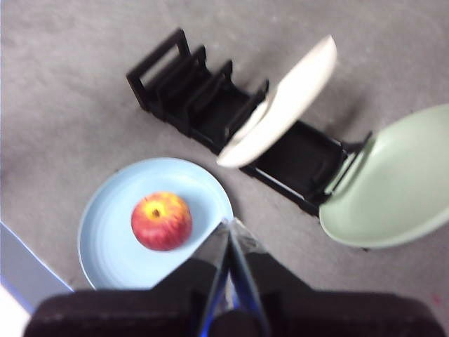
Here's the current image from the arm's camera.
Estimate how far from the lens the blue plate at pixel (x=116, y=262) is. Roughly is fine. 407 millimeters
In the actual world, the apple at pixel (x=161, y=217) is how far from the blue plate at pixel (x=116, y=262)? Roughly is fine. 100 millimeters
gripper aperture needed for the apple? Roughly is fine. 70 millimeters
